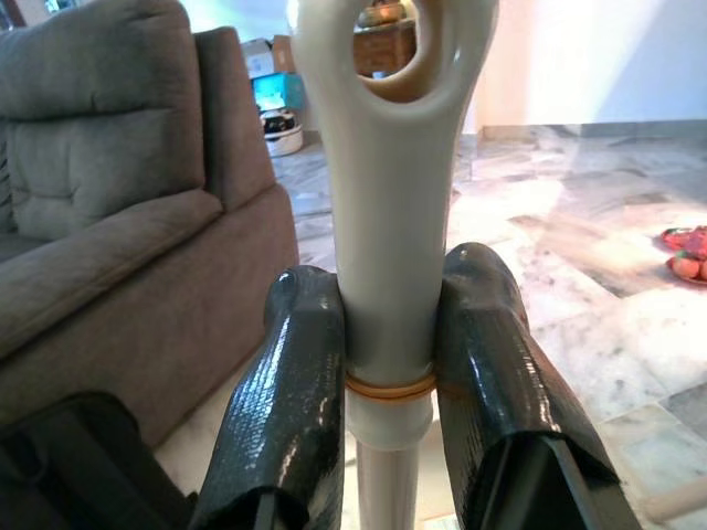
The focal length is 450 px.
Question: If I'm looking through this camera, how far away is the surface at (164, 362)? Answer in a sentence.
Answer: By my estimate, the surface at (164, 362) is 0.895 meters from the camera.

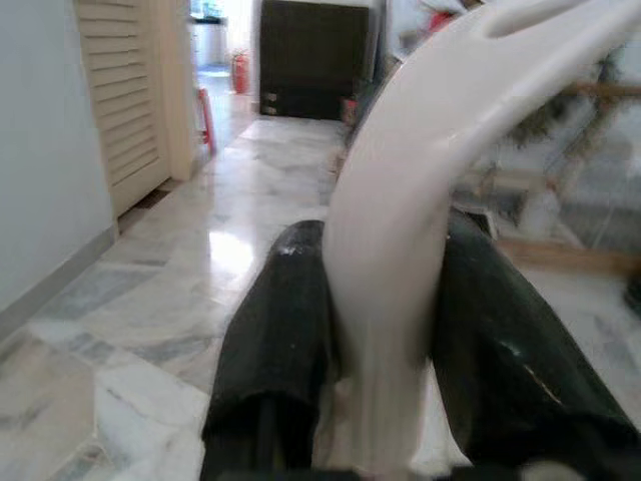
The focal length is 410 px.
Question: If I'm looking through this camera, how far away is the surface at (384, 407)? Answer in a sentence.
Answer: By my estimate, the surface at (384, 407) is 0.081 meters from the camera.

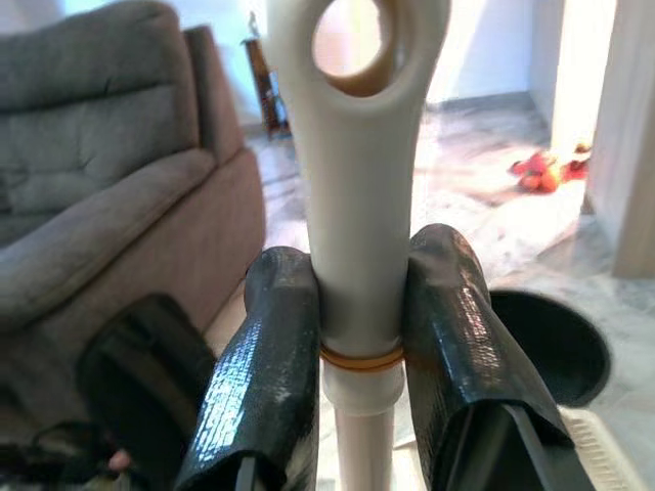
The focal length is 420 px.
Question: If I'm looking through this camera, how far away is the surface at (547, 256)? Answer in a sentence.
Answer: By my estimate, the surface at (547, 256) is 1.316 meters from the camera.

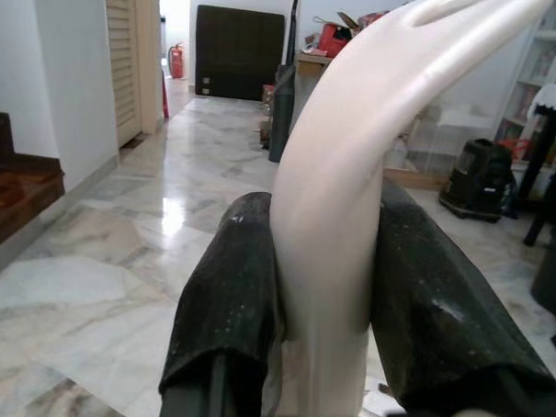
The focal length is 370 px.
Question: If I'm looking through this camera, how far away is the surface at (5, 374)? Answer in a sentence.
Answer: By my estimate, the surface at (5, 374) is 0.893 meters from the camera.

